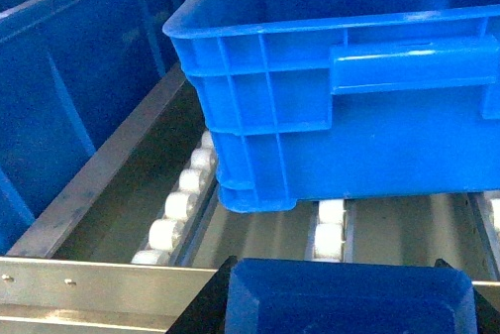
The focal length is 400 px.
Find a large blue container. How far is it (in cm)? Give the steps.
Position in the image: (321, 330)
Endpoints: (226, 328), (475, 328)
Size in the image = 475 - 226 = 249 px
Real size ≈ 4.2 cm
Distance from the camera = focal length × real size / size in the image = 400 × 4.2 / 249 = 6.7 cm
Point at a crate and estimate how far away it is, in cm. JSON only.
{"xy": [380, 57], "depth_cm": 23.8}
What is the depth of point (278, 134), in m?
0.288
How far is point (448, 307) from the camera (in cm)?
6.4
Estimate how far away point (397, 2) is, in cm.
61.8
